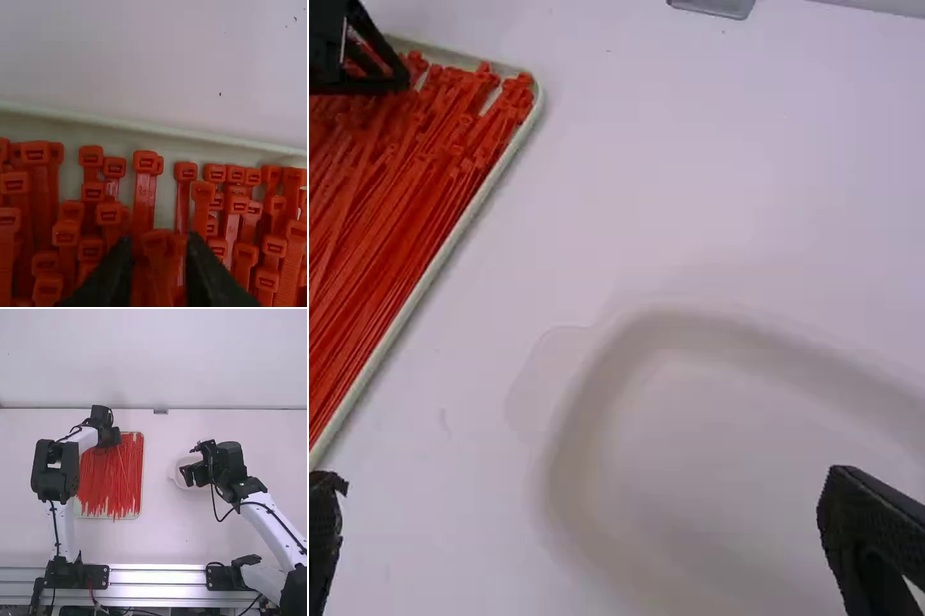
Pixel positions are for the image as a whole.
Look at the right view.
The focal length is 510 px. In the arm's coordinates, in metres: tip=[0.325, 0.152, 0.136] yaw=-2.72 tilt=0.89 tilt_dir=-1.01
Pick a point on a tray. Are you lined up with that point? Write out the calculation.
Tray: pixel (479, 199)
Spot straight below the gripper: (643, 523)
Error right in the picture ≈ -0.096 m
Error up in the picture ≈ 0.196 m
Picture right, in the arm's axes = (cos(yaw), sin(yaw)) = (cos(-2.72), sin(-2.72)) = (-0.912, -0.409)
Picture up, in the arm's axes = (-sin(yaw), cos(yaw)) = (0.409, -0.912)
Move = error right × picture right + error up × picture up = -0.096 × (-0.912, -0.409) + 0.196 × (0.409, -0.912) = (0.168, -0.139) m
Target = tip + move = (0.325, 0.152) + (0.168, -0.139) = (0.493, 0.013) m
Distance to move = √(0.168² + (-0.139)²) = 0.218 m
Lined up (within 0.02 m)? 0.218 ≥ 0.02, so no
